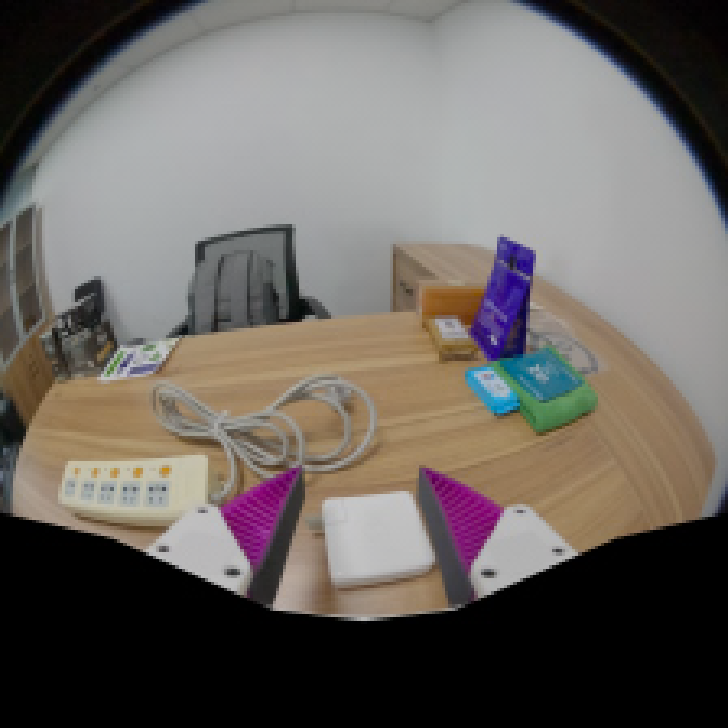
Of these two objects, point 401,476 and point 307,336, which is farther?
point 307,336

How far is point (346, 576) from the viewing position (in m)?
0.160

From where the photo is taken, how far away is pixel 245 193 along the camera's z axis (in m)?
1.236

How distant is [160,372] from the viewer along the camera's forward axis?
422 mm

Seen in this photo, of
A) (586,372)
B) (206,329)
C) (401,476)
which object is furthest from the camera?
(206,329)

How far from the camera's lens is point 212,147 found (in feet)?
3.345

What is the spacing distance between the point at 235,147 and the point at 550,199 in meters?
1.524

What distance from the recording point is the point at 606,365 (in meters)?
0.424

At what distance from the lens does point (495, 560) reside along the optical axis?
6.4 centimetres

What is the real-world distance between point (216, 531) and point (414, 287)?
1047 mm

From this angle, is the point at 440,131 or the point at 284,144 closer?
the point at 284,144

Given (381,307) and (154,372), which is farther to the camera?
(381,307)

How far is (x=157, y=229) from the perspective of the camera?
3.870 feet

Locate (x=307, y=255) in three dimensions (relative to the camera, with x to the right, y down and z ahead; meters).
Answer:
(-0.327, -0.615, 1.521)

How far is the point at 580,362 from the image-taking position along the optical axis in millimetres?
431

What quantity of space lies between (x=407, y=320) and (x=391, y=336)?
0.075 m

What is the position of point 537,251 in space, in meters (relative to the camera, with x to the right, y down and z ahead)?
(0.687, -0.441, 0.910)

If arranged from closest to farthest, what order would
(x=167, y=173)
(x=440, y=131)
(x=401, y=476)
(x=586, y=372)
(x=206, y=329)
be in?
(x=401, y=476) → (x=586, y=372) → (x=206, y=329) → (x=167, y=173) → (x=440, y=131)

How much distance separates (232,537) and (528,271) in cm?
43.5

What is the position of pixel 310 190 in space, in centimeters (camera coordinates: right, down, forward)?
(-29.3, -93.5, 131.6)

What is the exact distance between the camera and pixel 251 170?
1.171 metres

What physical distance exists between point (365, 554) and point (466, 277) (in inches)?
31.88

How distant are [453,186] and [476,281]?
965 millimetres
